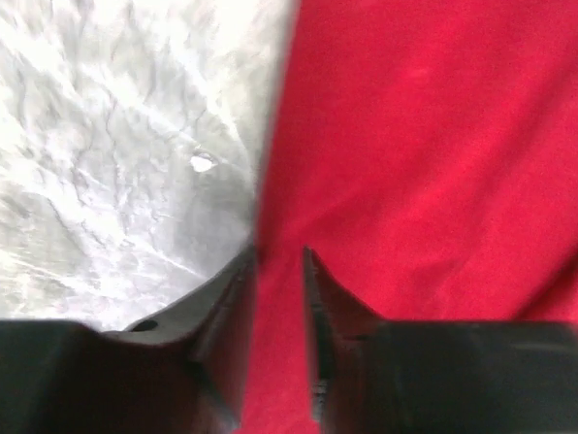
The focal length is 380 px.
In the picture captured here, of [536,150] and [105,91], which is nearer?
[105,91]

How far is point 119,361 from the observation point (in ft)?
0.15

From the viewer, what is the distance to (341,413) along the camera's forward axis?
61 millimetres

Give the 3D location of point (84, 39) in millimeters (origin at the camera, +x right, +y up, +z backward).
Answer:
(-61, 53, -112)

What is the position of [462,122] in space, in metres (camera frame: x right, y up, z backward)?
(0.064, 0.035, -0.140)

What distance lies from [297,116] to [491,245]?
0.11 m

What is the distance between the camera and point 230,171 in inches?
5.57

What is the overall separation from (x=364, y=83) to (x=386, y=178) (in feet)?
0.13

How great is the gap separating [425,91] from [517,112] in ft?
0.13

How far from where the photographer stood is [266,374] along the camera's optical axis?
0.670 feet

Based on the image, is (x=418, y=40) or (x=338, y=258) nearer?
(x=418, y=40)

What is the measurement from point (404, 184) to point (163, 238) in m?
0.10

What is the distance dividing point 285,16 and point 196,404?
10.7 centimetres

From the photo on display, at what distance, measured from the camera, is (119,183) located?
0.457ft

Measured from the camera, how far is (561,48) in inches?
5.05

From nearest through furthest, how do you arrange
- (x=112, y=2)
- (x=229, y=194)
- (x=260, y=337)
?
(x=112, y=2)
(x=229, y=194)
(x=260, y=337)

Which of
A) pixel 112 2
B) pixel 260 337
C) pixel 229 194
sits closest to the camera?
pixel 112 2

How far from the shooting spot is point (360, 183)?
0.486 ft

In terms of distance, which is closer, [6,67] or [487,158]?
[6,67]

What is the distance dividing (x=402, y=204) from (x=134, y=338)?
119 millimetres

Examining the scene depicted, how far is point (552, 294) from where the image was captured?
0.20 metres

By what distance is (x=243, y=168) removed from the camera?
0.464ft

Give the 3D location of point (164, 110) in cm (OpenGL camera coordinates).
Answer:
(-4.2, 3.6, -12.6)
